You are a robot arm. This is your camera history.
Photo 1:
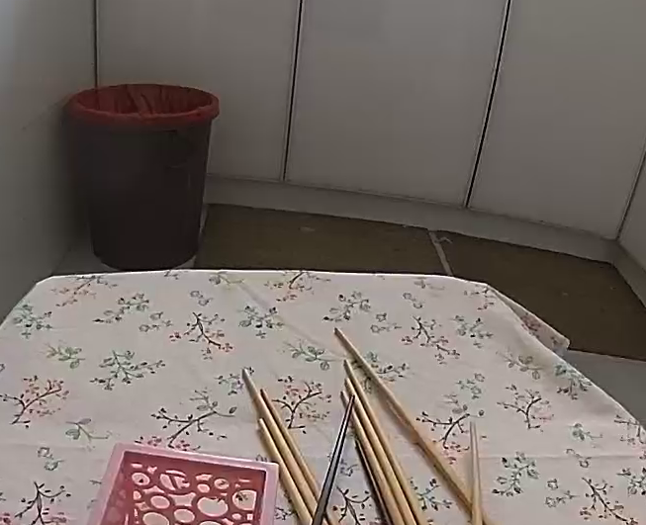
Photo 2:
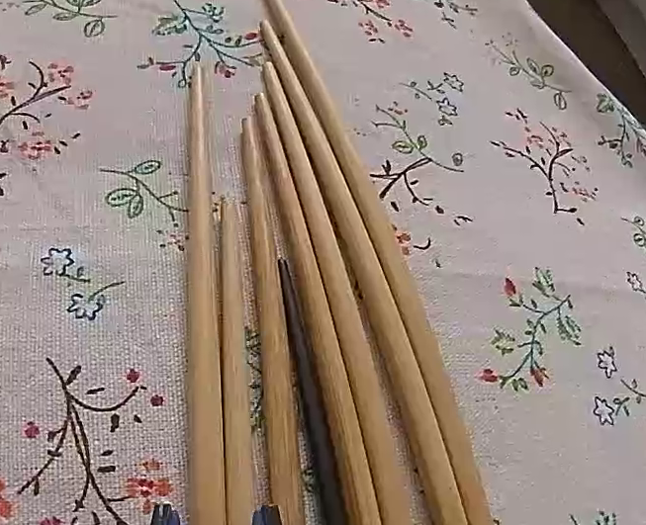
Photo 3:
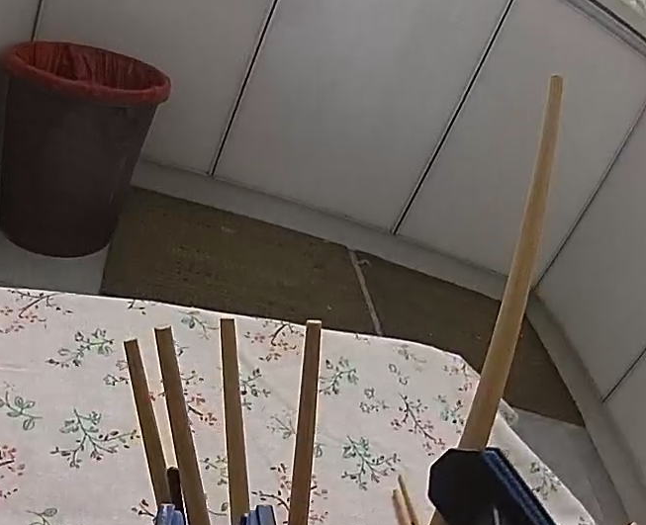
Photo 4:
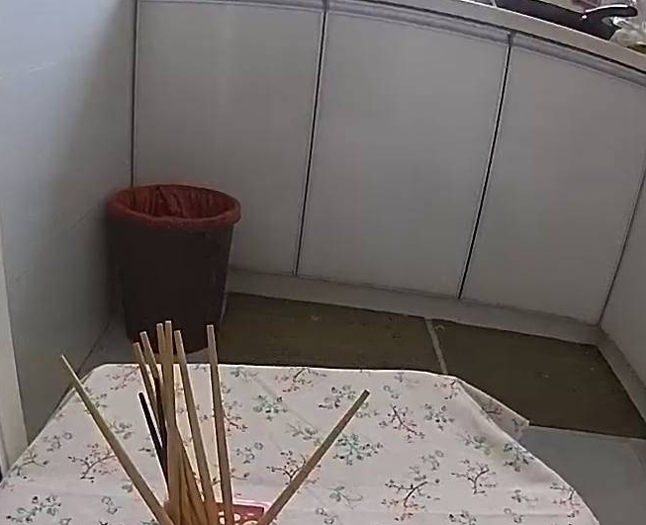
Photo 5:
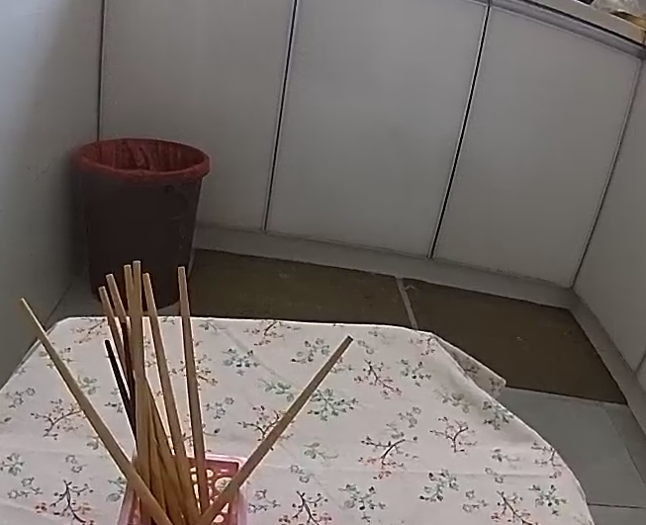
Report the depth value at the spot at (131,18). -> 1197 mm
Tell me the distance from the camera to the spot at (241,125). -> 1319 mm
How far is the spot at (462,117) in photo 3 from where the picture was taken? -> 1189 mm
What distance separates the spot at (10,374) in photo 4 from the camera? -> 558 mm
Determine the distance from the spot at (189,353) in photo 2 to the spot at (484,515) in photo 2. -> 85 mm
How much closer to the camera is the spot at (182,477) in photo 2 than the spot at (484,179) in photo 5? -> 1269 mm
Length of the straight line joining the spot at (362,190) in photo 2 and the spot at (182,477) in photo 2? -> 99 mm
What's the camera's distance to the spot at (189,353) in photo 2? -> 144 mm
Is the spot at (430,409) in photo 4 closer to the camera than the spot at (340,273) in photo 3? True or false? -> True
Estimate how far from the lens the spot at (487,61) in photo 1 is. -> 1178 mm
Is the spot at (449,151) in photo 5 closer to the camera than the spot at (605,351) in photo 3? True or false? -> False
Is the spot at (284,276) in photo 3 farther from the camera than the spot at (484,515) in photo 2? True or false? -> True
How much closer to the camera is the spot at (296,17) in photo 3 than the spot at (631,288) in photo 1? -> 302 mm
